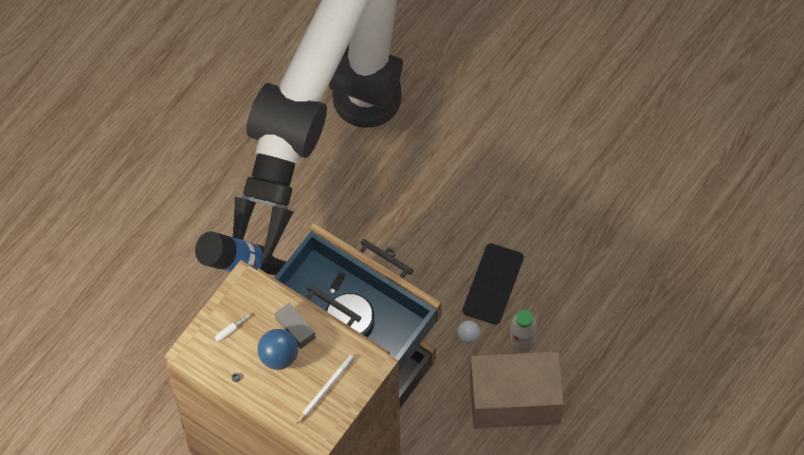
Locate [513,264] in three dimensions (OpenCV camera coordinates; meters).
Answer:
(0.209, 0.070, 4.284)

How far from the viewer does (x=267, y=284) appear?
12.422 feet

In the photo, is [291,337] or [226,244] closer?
[291,337]

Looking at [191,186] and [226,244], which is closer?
[226,244]

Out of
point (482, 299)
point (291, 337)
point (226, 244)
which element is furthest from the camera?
point (482, 299)

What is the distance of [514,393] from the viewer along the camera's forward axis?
13.363 feet

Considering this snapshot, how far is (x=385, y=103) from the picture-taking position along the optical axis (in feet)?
14.296

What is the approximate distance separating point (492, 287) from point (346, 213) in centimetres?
31.8

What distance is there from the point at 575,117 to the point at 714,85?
28.3 cm

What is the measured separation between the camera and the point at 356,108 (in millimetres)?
4401

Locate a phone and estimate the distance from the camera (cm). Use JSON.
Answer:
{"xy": [493, 283], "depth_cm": 426.7}

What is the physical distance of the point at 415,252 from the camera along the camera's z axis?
430.5 centimetres

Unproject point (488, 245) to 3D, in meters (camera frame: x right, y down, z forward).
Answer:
(0.164, 0.033, 4.302)

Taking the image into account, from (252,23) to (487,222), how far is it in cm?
63.7

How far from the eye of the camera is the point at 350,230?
14.192 feet

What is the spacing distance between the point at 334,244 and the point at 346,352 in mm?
273

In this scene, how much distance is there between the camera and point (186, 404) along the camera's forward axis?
387.1 centimetres

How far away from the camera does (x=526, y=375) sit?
408.8 centimetres
